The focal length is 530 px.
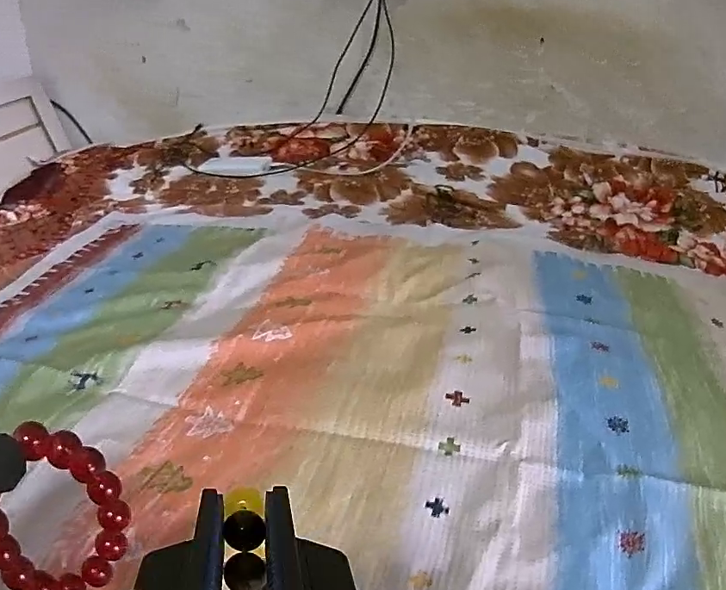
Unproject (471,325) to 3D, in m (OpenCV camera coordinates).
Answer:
(0.111, 0.028, 0.534)

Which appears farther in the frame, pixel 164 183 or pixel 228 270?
pixel 164 183

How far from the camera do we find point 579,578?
0.898 feet

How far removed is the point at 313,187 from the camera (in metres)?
0.922

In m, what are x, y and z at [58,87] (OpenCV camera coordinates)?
(-0.761, -0.589, 1.163)

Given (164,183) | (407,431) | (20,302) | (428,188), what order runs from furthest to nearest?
(164,183) → (428,188) → (20,302) → (407,431)

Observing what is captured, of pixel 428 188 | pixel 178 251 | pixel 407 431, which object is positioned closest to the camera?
pixel 407 431

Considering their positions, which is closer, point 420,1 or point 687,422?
point 687,422

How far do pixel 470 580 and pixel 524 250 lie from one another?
0.509 metres

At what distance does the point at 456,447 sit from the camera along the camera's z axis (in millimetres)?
375

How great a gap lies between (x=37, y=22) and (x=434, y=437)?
4.609ft

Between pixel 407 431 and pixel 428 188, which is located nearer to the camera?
pixel 407 431

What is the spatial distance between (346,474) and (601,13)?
0.984 m

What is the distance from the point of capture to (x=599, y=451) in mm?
369

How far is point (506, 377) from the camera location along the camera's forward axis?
1.475 ft

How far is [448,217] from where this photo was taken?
801 mm

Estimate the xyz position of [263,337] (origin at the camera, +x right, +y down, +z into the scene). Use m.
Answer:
(-0.098, 0.041, 0.515)

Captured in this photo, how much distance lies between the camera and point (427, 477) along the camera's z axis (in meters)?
0.349

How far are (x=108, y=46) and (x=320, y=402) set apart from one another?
112.6cm

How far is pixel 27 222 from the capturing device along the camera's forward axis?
861 mm

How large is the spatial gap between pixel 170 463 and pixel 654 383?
43.6 centimetres

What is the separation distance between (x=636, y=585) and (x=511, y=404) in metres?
0.182

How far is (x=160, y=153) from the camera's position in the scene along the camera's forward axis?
1092 mm
